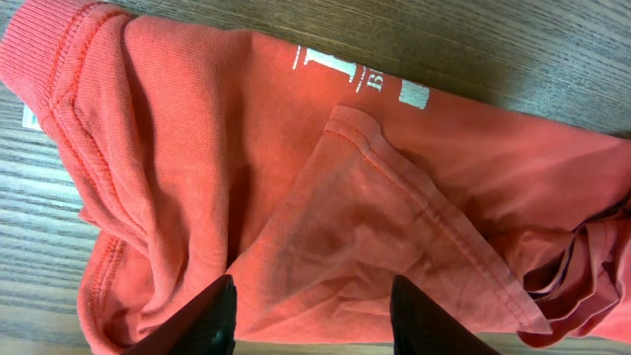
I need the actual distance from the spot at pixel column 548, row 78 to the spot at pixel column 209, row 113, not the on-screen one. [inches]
6.7 inches
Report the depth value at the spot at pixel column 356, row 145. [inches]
5.8 inches
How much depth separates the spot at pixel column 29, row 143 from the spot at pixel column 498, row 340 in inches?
4.8 inches
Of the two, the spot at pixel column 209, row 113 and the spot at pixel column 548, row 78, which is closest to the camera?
the spot at pixel column 209, row 113
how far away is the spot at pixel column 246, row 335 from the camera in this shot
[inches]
6.4 inches
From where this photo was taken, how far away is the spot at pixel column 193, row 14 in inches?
5.1 inches
